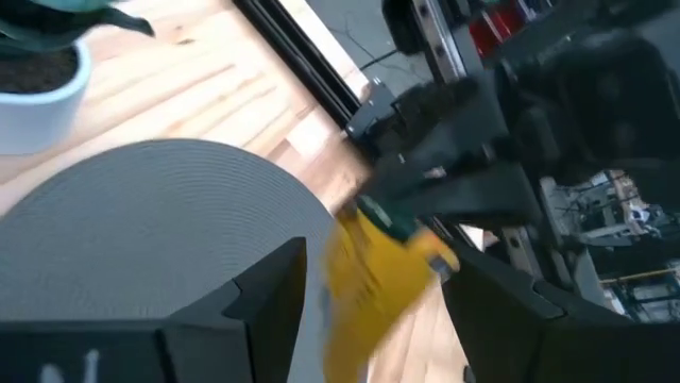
Relative to the hand, does the white pot at pixel (x=38, y=113) fall on the left or right?
left

Sideways move to line up with the plant at pixel (x=44, y=25), please. No need to be exact.
left by 0.17 m

Approach-axis distance from fingertips to the plant at pixel (x=44, y=25), please. No need to be exact.
0.10 m

Looking through the wrist camera, do I go up or down to face the plant at pixel (x=44, y=25) head-on?
up

Determine the axial distance between the fingertips and the white pot at pixel (x=38, y=113). No need to be exact.
0.14 m

